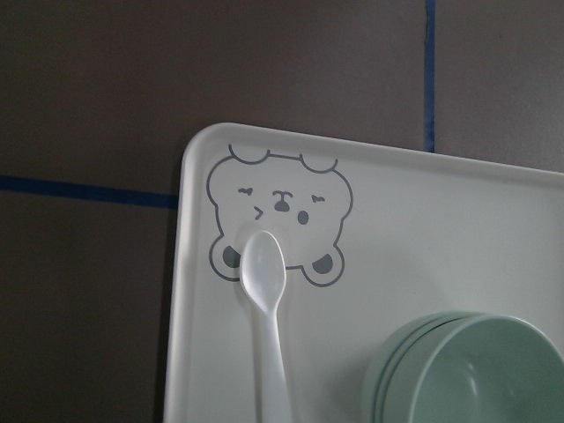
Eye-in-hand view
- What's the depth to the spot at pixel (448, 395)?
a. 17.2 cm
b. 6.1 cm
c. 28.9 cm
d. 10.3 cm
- c
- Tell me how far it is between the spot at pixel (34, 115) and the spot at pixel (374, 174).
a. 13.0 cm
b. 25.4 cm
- b
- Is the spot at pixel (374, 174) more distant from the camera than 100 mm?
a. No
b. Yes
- b
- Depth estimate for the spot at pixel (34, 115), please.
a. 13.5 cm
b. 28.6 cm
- b
